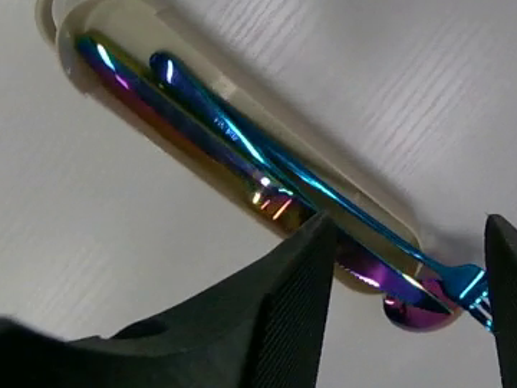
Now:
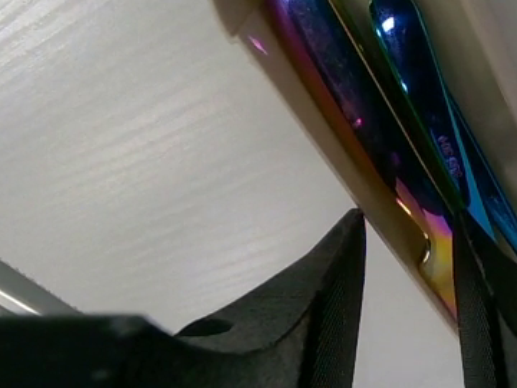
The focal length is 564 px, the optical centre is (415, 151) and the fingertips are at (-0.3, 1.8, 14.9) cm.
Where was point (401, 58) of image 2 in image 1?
[176, 83]
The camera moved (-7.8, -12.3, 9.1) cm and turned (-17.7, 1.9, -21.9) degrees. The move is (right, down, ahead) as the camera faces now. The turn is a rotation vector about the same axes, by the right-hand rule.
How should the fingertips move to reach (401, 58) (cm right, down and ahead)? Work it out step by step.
In image 1: (176, 83)
Lens distortion: small
Corrected for the turn = (176, 83) rotated by (17.7, -1.9, 21.9) degrees = (208, -210)
Disparity in y = -210 - 58 = -268 px
Pixels from centre = -210 - 151 = -361 px
Depth = (focal length · move down - pixels from centre · move ahead) / disparity = (564 · (-12.3) - (-361) · 9.1) / (-268) = (-6937.2 - (-3285.1)) / (-268) = -3652.1 / (-268) = 13.6 cm
Right of the camera = (x - centre x) · depth / focal length = (401 - 415) · 13.6 / 564 = -0.3 cm
Down from the camera = (y - centre y) · depth / focal length = (58 - 151) · 13.6 / 564 = -2.2 cm
Offset = (right, down, depth) - fingertips = (-0.3, -2.2, 13.6) - (-0.3, 1.8, 14.9) = (0.0, -4.0, -1.3) cm
Between the fingers? no
